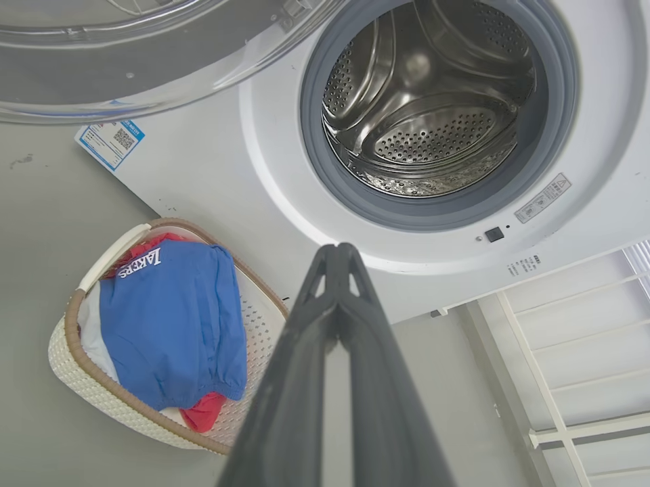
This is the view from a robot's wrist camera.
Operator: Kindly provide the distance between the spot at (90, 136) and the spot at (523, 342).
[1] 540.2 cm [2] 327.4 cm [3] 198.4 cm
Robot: [3] 198.4 cm
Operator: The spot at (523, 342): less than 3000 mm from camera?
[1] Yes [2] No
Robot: [1] Yes
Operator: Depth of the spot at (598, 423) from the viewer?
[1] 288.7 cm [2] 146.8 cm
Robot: [2] 146.8 cm
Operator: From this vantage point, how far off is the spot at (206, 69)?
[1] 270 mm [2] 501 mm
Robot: [1] 270 mm
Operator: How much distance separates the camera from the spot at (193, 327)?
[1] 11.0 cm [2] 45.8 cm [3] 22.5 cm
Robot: [2] 45.8 cm
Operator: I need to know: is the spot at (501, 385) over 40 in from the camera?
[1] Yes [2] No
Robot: [1] Yes
